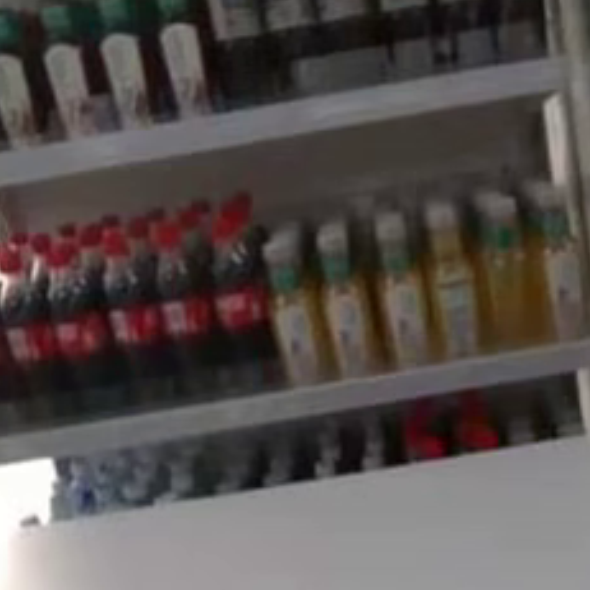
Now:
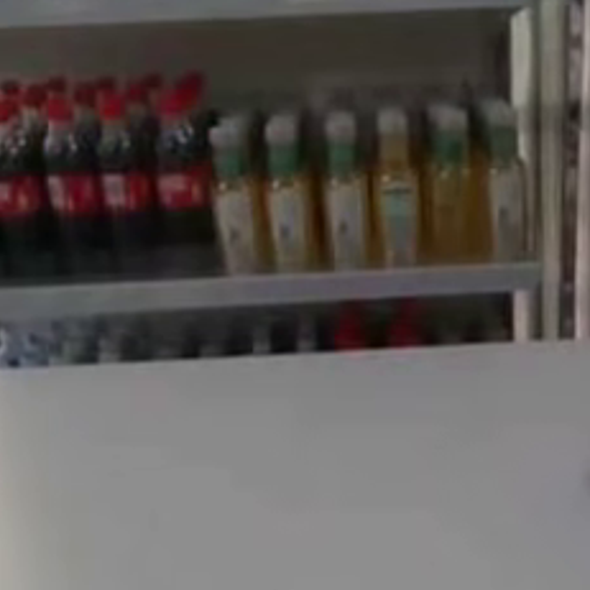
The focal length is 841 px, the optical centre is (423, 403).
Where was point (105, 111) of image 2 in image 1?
[160, 241]
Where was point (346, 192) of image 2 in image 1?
[401, 291]
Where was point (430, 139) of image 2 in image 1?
[479, 228]
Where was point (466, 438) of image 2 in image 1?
[574, 538]
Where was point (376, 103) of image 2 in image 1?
[422, 200]
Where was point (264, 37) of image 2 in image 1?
[303, 151]
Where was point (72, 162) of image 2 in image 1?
[133, 294]
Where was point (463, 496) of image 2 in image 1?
out of view
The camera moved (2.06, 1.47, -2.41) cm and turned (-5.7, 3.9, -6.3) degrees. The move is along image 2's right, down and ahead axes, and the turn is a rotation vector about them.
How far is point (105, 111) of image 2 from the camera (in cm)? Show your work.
In image 1: (160, 241)
Lens distortion: small
Corrected for the turn = (160, 241) rotated by (5.7, -3.9, 6.3) degrees = (113, 114)
Shift in x = 113 - 105 = 8 px, too small to triangulate
Depth by eye ≈ 106.8 cm
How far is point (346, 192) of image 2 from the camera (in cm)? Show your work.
In image 1: (401, 291)
Lens distortion: small
Corrected for the turn = (401, 291) rotated by (5.7, -3.9, 6.3) degrees = (360, 199)
Shift in x = 360 - 346 = 14 px
Pixels from centre = 360 - 423 = -63 px
Depth = (focal length * move right - pixels from centre * move ahead) / shift = (841 * 2.06 - (-63) * (-2.41)) / 14 = (1732.46 - 151.83) / 14 = 1580.63 / 14 = 112.9 cm
